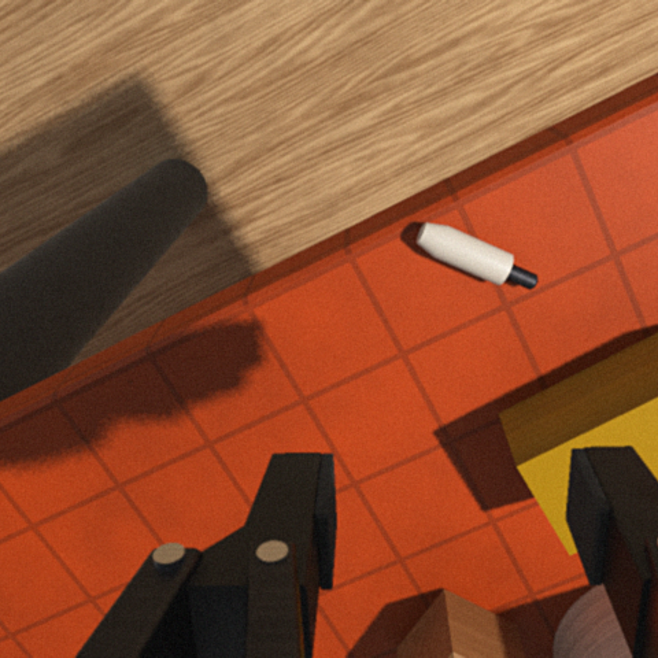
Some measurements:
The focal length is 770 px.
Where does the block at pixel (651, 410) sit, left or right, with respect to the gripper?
right
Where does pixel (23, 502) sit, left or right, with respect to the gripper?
left
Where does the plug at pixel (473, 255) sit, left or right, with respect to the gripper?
right
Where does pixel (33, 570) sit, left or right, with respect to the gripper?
left
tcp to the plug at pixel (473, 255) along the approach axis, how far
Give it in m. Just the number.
0.109
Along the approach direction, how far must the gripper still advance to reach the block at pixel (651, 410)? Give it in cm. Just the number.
8.4
